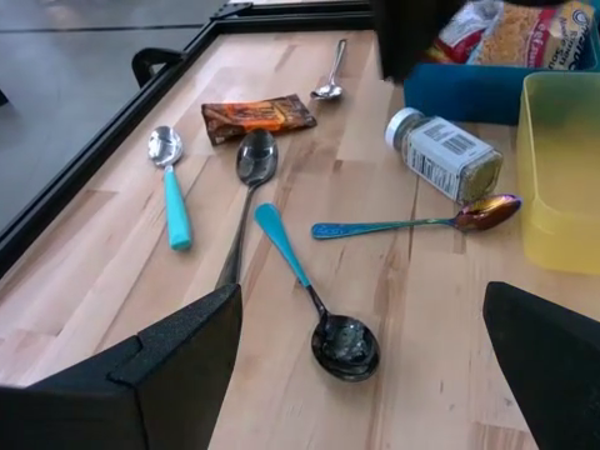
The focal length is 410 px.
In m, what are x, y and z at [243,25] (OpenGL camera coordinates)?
(-0.095, 0.338, -0.694)

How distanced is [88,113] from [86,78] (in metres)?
0.515

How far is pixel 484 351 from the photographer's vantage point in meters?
0.260

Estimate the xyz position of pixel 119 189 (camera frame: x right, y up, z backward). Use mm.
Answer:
(-193, 38, -448)

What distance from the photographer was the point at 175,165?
0.461 metres

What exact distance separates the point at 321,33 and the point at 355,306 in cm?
50.8

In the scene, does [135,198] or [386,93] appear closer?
[135,198]

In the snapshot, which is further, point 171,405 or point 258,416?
point 258,416

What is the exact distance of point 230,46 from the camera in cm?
66.4

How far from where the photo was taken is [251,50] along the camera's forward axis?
64.5 centimetres

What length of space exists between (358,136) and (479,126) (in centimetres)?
13.1

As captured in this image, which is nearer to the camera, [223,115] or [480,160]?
[480,160]

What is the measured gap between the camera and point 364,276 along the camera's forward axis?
31.8cm

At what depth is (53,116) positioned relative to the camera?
2592 mm

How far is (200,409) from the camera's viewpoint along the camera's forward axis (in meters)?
0.083

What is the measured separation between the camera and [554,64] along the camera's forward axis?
37.9 centimetres

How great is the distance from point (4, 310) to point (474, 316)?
38.2 cm
